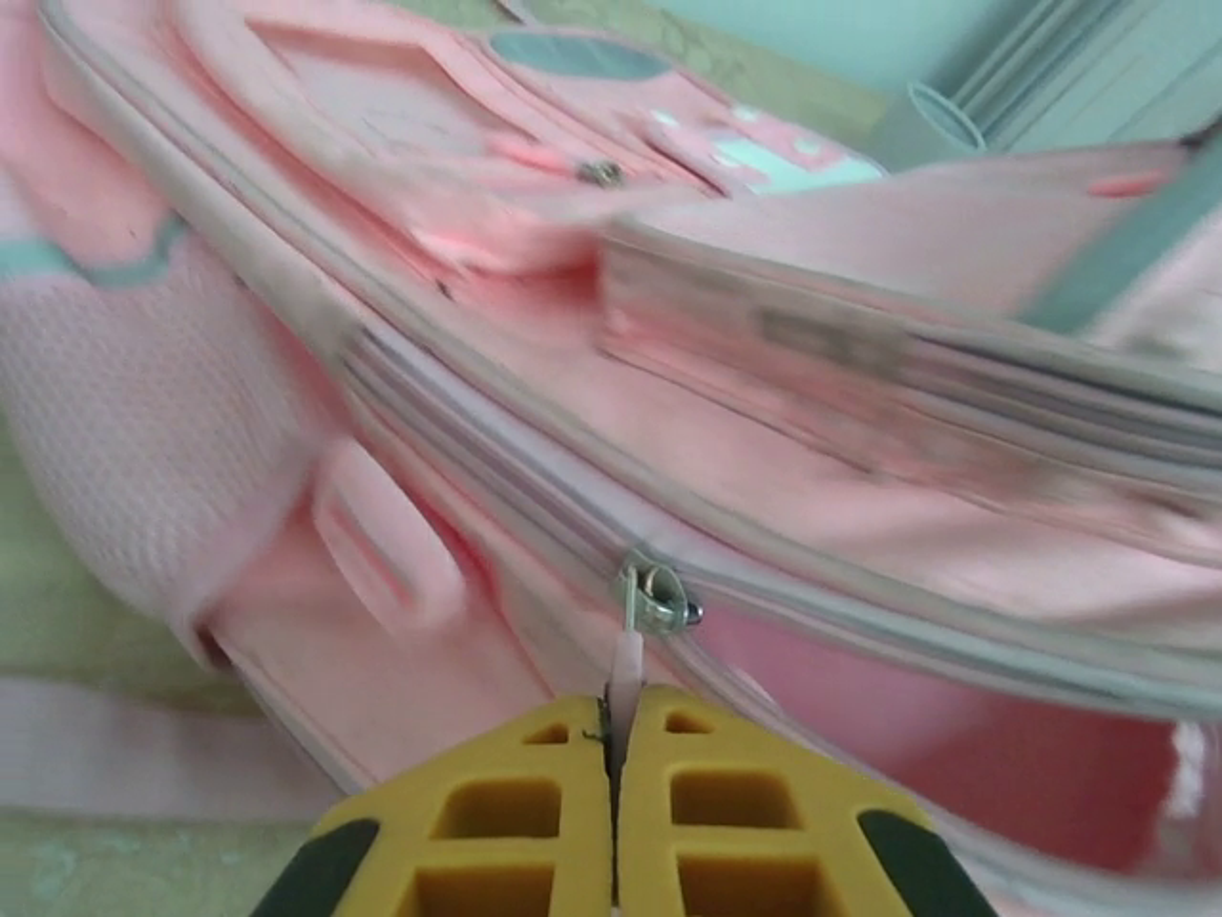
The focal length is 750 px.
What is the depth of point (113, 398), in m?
0.156
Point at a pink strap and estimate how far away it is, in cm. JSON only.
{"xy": [86, 753], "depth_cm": 17.0}
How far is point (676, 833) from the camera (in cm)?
6.1
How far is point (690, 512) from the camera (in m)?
0.111
